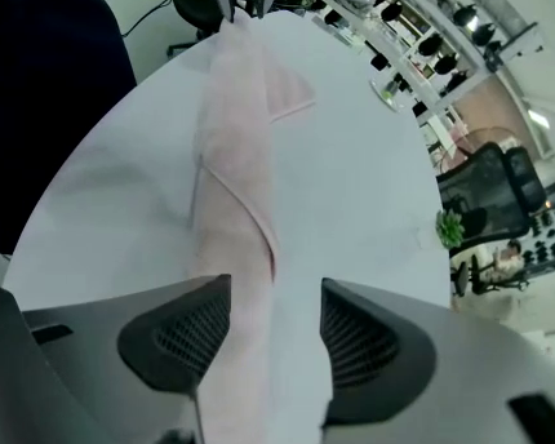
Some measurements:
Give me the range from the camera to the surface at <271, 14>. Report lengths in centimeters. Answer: Estimated at 38.0 centimeters.
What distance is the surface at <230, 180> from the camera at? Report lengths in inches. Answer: Roughly 7.9 inches.
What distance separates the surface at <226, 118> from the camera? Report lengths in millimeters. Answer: I'd estimate 215 millimeters.
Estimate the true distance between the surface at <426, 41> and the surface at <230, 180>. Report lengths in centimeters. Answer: Around 201.3 centimeters.
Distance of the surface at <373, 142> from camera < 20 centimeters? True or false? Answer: false
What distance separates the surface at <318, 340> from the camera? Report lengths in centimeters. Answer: Roughly 20.2 centimeters.
